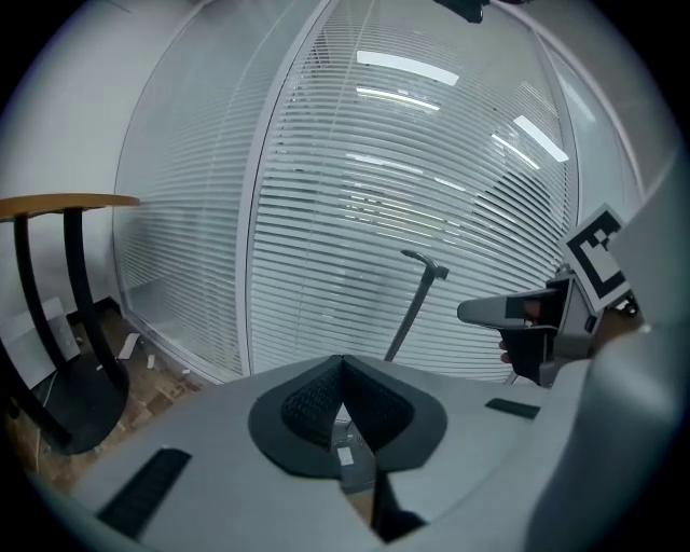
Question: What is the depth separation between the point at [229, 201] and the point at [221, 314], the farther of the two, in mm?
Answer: 76 mm

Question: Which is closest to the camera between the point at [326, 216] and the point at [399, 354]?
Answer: the point at [326, 216]

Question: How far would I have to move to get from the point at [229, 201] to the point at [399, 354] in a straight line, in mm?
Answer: 608 mm

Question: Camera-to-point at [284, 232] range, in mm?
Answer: 356 mm

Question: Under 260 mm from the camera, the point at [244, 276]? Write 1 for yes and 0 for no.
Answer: 0

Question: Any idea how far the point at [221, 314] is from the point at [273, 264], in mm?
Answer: 249 mm

